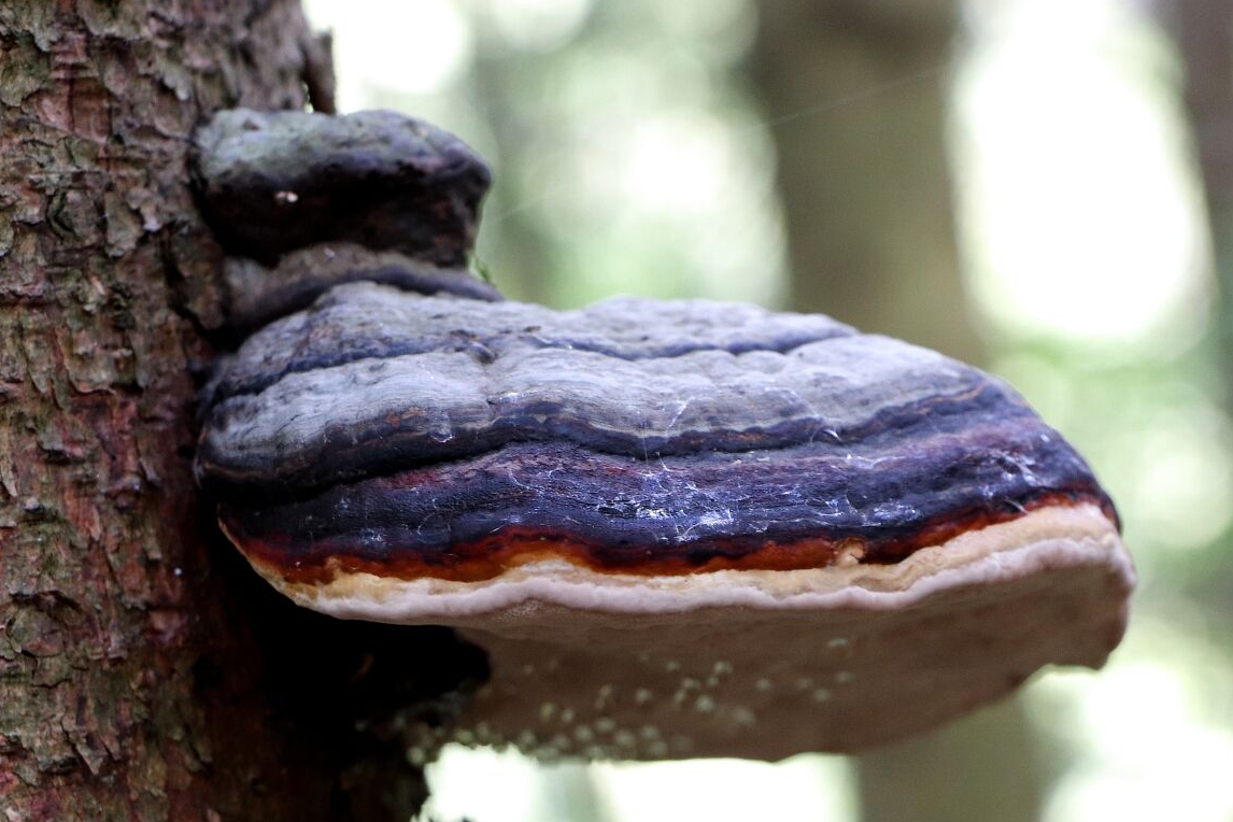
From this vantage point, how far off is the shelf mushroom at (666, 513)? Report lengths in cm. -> 30.4 centimetres
